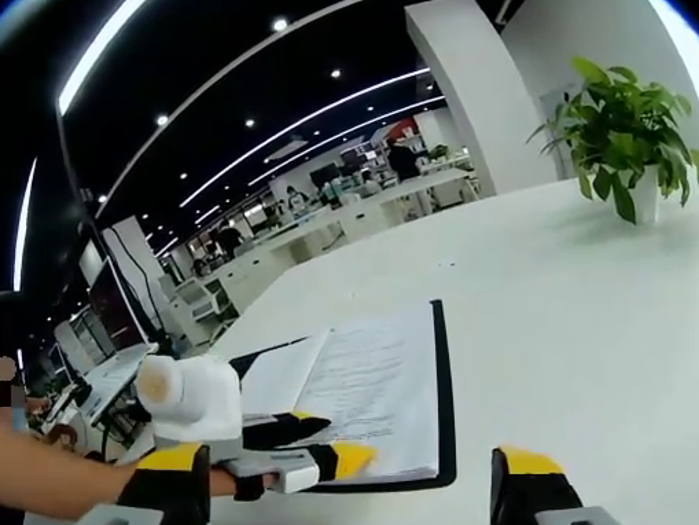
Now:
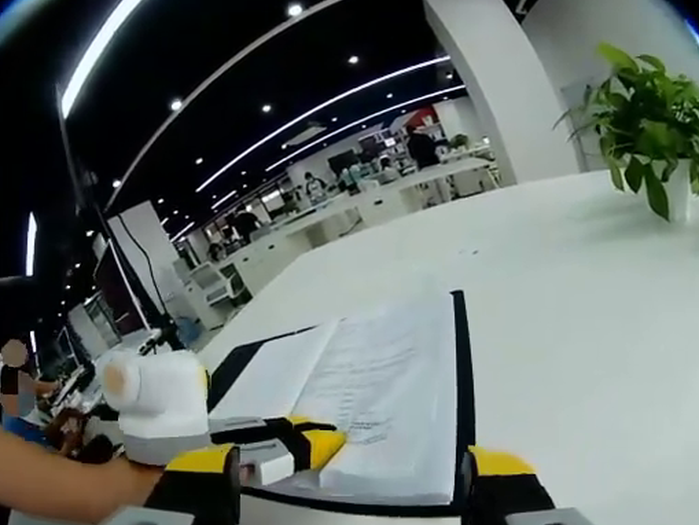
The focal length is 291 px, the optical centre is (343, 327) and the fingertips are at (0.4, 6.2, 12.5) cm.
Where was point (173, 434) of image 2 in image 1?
[210, 438]
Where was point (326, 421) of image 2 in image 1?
[324, 416]
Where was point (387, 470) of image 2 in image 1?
[381, 457]
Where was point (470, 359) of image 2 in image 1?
[448, 362]
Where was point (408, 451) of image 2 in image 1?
[398, 441]
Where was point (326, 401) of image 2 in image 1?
[322, 401]
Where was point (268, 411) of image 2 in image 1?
[273, 410]
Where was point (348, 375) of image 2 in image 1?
[340, 378]
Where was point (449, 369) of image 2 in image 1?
[430, 370]
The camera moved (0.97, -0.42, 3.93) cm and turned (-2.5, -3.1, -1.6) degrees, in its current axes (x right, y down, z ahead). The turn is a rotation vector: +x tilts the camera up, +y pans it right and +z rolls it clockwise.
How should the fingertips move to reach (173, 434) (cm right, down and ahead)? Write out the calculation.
Same point in image 1: (210, 438)
Lens distortion: too large to triangulate
Depth by eye ≈ 14.8 cm
Right of the camera ≈ -10.5 cm
Down from the camera ≈ 6.6 cm
Offset = (right, down, depth) − fingertips = (-10.5, 6.6, 14.8) − (0.4, 6.2, 12.5) = (-10.9, 0.4, 2.3) cm
Between the fingers? no
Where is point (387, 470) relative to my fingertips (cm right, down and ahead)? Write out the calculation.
Same point in image 1: (381, 457)
Lens distortion: too large to triangulate
Depth by eye ≈ 20.2 cm
Right of the camera ≈ 3.4 cm
Down from the camera ≈ 11.0 cm
Offset = (right, down, depth) − fingertips = (3.4, 11.0, 20.2) − (0.4, 6.2, 12.5) = (3.0, 4.8, 7.7) cm
Between the fingers? no
